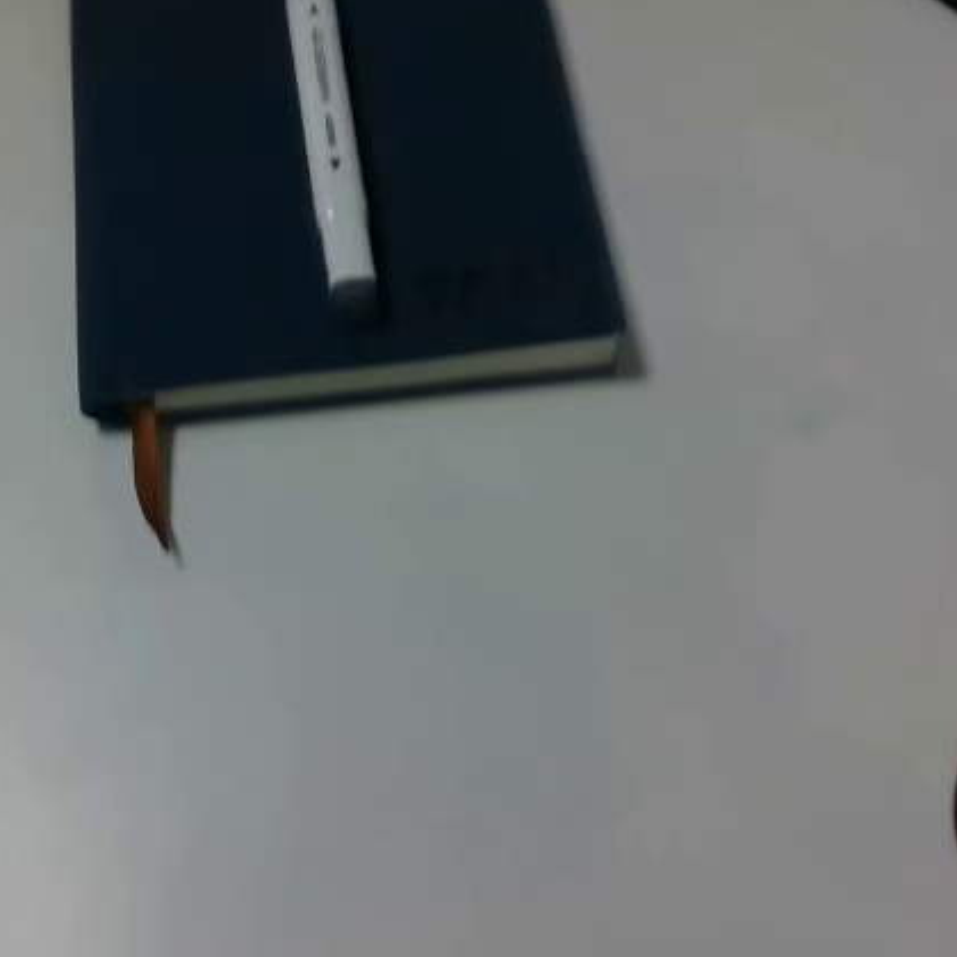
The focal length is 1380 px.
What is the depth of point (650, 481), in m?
0.38
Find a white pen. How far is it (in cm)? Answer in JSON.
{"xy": [336, 183], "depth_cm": 40.1}
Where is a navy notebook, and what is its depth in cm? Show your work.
Location: (206, 313)
Endpoints: (76, 155), (571, 106)
Size in pixels = √((571 − 76)² + (155 − 106)²) = 497 px
Actual size ≈ 15.4 cm
Depth = focal length × actual size / size in pixels = 1380 × 15.4 / 497 = 42.8 cm
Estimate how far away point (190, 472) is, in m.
0.39
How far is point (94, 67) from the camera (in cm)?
44.8
